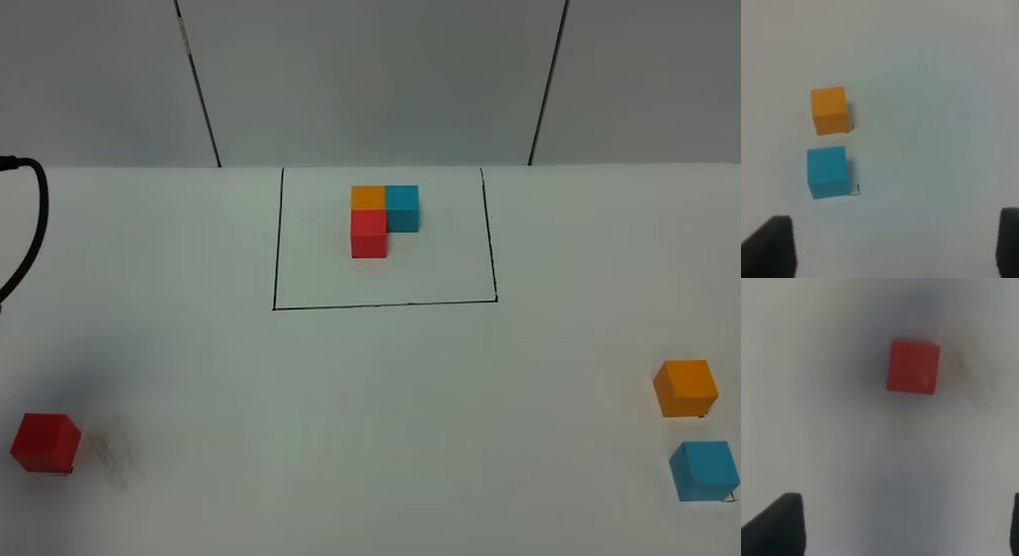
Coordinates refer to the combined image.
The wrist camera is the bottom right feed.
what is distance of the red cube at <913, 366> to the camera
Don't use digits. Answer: Eleven inches.
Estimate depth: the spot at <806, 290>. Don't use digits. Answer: Twelve inches.
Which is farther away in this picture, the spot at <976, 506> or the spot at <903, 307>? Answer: The spot at <976, 506>.
